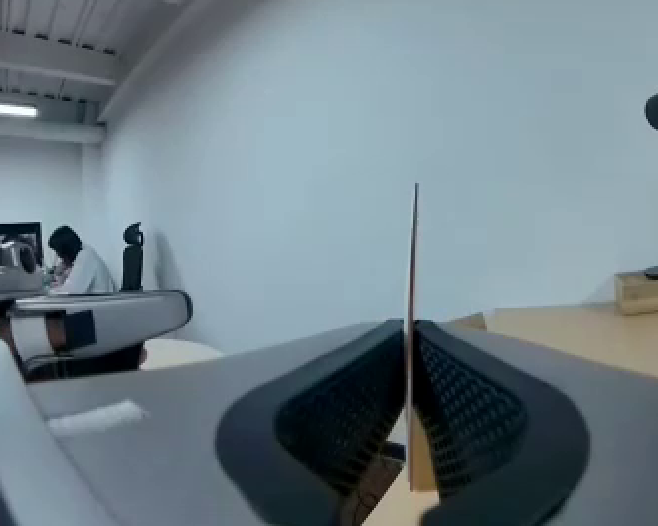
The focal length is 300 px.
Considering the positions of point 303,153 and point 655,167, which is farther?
point 303,153

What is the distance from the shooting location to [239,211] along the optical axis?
5.126ft

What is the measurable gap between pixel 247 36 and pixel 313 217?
1.009 meters

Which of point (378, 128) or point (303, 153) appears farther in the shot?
point (303, 153)

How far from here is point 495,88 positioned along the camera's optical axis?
26.50 inches

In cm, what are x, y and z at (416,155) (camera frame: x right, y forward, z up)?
(27.5, 89.8, 34.3)

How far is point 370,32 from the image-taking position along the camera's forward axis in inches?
34.31

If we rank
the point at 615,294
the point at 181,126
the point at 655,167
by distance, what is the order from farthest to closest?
1. the point at 181,126
2. the point at 615,294
3. the point at 655,167

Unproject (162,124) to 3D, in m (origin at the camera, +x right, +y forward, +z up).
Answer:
(-1.264, 2.007, 0.913)

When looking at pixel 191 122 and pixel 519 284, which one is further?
pixel 191 122

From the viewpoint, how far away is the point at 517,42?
585mm

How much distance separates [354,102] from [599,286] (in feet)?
3.374

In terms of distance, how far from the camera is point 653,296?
486 millimetres

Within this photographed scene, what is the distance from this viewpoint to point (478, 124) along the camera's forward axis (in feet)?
2.434

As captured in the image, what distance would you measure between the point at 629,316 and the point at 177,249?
2.408 m

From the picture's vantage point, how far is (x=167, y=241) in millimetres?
2231

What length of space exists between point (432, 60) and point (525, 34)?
31.4 cm

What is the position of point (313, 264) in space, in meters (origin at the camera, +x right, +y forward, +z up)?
(-0.067, 1.312, -0.009)

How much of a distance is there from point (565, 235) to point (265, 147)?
4.136ft

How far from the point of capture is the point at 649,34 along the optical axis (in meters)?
0.338

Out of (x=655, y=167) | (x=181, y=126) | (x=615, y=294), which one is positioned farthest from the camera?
(x=181, y=126)

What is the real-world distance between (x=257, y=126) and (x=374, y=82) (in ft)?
2.153

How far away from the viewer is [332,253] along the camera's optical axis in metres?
1.225
